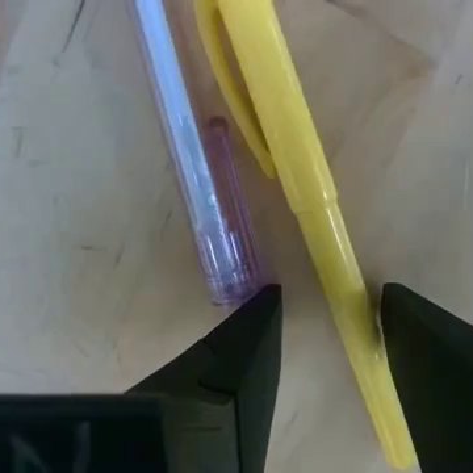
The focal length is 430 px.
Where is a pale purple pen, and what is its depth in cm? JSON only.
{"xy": [199, 143], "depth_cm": 9.3}
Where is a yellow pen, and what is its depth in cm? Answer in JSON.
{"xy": [271, 116], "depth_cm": 8.8}
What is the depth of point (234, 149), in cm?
9.6
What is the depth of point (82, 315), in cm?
10.5
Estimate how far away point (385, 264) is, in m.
0.108
